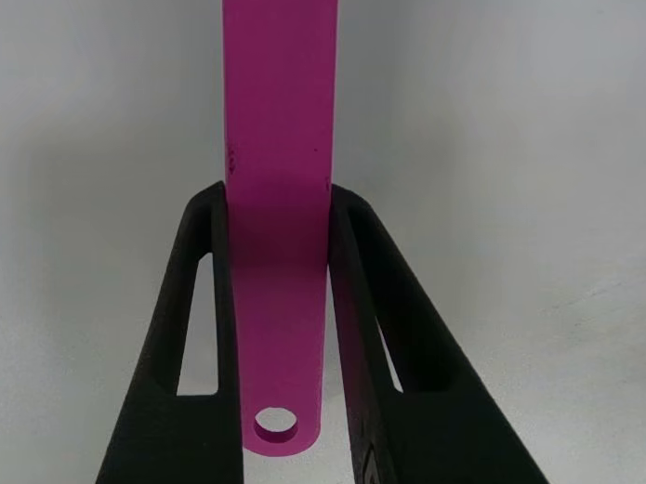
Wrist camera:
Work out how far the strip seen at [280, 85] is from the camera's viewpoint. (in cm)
10.8 centimeters.
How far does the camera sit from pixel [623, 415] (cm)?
16.9 centimeters.
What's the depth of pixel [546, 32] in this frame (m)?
0.148 meters.
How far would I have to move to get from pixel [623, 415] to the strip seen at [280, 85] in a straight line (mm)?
127 millimeters.
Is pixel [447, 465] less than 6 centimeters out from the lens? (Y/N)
N.
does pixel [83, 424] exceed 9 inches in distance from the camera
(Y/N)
N.
